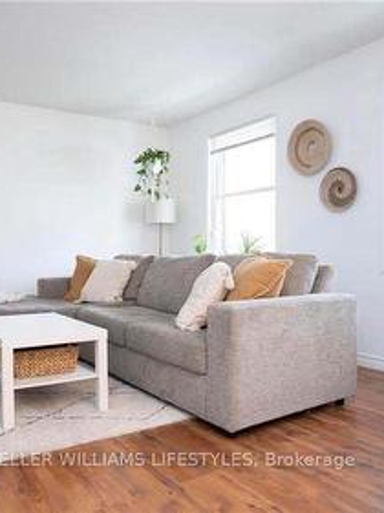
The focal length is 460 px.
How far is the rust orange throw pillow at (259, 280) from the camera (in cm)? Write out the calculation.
Opposite edges: (226, 299), (292, 261)
Physical span ~ 40.3 cm
Apparent span = sqrt((292 - 226)**2 + (299 - 261)**2) = 76 px
Depth = focal length * physical span / apparent span = 460 * 40.3 / 76 = 243.9 cm
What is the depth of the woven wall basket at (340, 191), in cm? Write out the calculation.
Opposite edges: (339, 166), (339, 211)
Physical span ~ 35.8 cm
Apparent span = 211 - 166 = 45 px
Depth = focal length * physical span / apparent span = 460 * 35.8 / 45 = 366.0 cm
